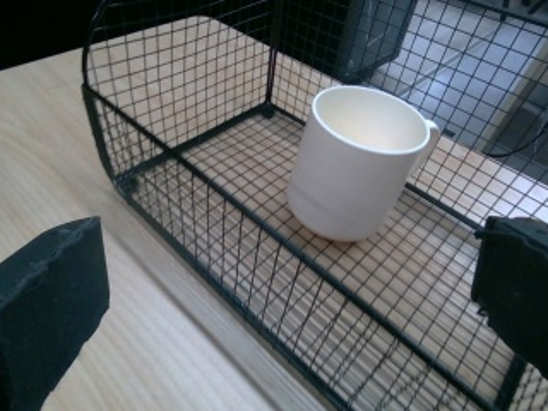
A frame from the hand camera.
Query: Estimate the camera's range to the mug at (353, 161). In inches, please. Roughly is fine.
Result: Roughly 9 inches from the viewpoint.
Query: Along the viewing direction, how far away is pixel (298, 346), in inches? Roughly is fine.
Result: Looks like 10 inches.
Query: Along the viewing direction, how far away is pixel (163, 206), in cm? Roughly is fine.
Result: Roughly 31 centimetres.
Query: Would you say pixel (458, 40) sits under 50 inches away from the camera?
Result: no
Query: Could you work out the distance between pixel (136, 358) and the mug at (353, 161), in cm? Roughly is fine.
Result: About 18 centimetres apart.
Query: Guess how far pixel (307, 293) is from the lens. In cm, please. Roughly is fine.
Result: Its depth is about 27 centimetres.
